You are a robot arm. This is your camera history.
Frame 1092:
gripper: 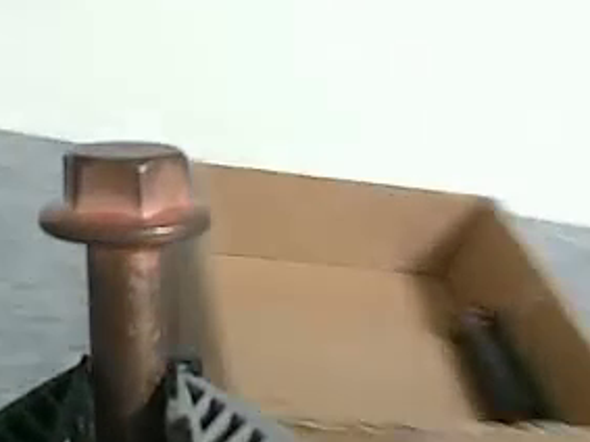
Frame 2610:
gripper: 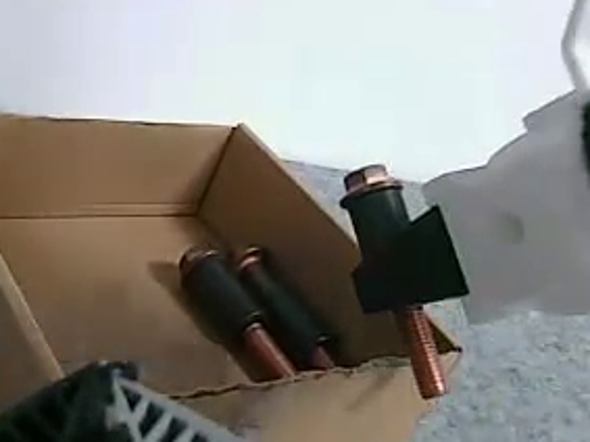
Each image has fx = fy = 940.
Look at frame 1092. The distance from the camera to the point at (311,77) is 49.2 cm.
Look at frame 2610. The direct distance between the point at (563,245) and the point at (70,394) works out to 14.4 cm.
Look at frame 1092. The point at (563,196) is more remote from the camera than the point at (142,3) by 8.9 cm.
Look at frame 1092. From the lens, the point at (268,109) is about 49.9 cm away.
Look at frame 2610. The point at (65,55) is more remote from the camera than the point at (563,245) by 22.5 cm.
